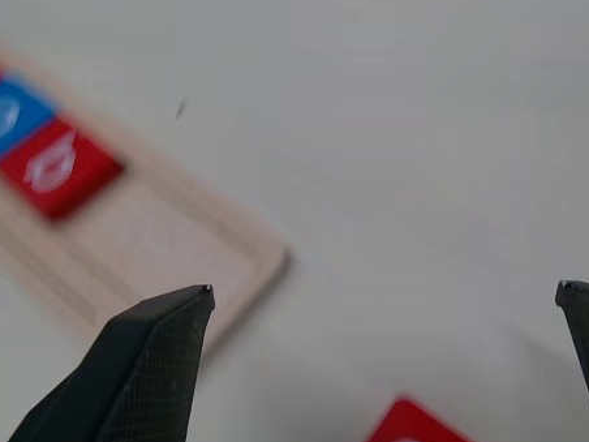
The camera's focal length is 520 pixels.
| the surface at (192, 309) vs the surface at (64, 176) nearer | The surface at (192, 309). |
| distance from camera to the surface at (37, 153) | 0.19 meters. |
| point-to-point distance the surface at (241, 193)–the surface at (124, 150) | 0.05 meters. |
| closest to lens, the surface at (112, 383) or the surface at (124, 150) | The surface at (112, 383). |
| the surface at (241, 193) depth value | 0.18 meters. |
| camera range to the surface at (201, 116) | 0.20 meters. |
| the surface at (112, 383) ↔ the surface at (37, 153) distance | 0.15 meters. |
